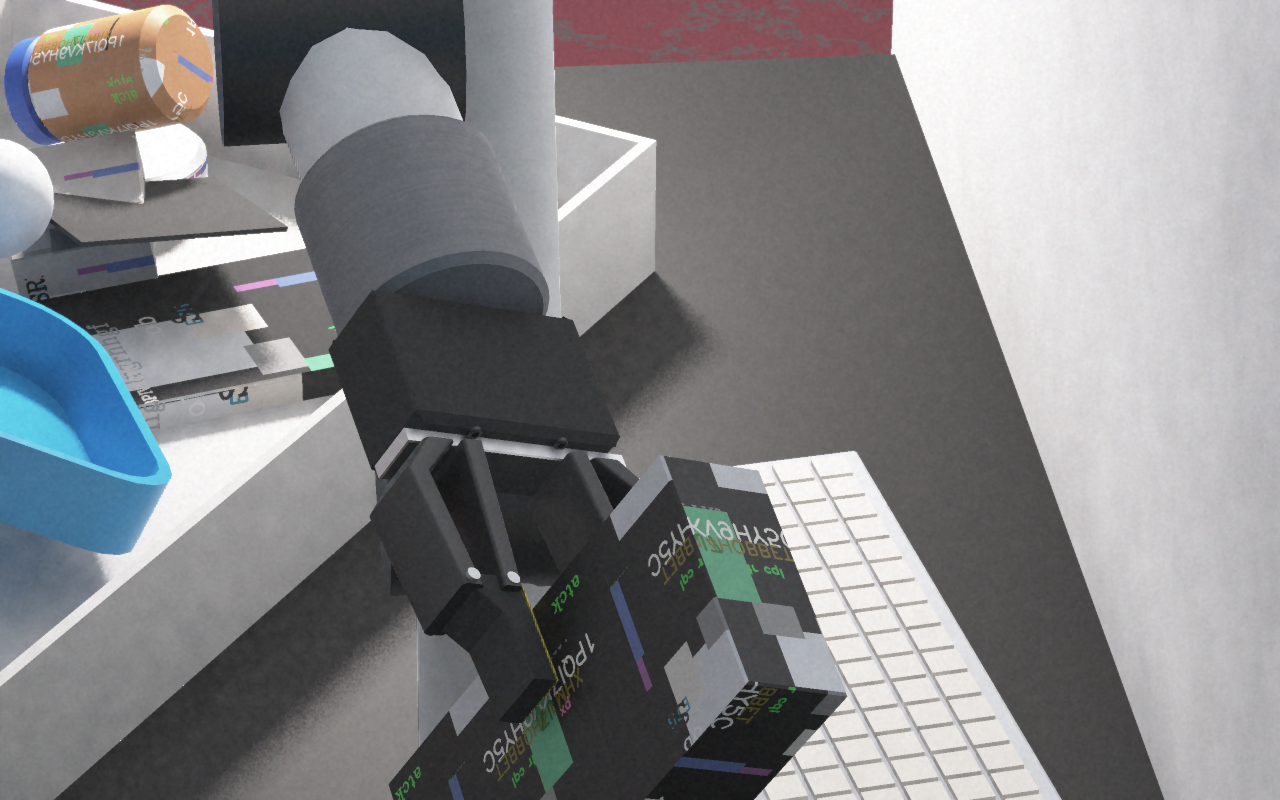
From the camera's point of view, is the jar at (109, 76) or the box at (655, 660) farther away?
[a] the jar
[b] the box
[a] the jar
Give the depth of the tile at (162, 214) relative to the camera.
[a] 10.9 ft
[b] 7.2 ft
[b] 7.2 ft
Give me the depth of point (130, 48).
[a] 7.3 ft
[b] 12.5 ft
[c] 2.5 ft
[d] 4.2 ft
[a] 7.3 ft
need distance the jar at (109, 76) to the tile at (162, 214)
[a] 0.6 ft
[b] 0.3 ft
[c] 1.1 ft
[b] 0.3 ft
What's the distance from my viewpoint to point (209, 120)?
[a] 4.3 ft
[b] 7.8 ft
[b] 7.8 ft
How long would a straight line from point (574, 263) to the box at (655, 660) be?
[a] 2.9 ft
[b] 1.6 ft
[a] 2.9 ft
please estimate depth for point (574, 263)
[a] 2.7 ft
[b] 7.2 ft
[c] 4.4 ft
[d] 1.6 ft
[b] 7.2 ft
Can you estimate how far point (165, 149) is from point (917, 374)?
[a] 0.4 ft
[b] 0.7 ft
[c] 1.4 ft
[c] 1.4 ft
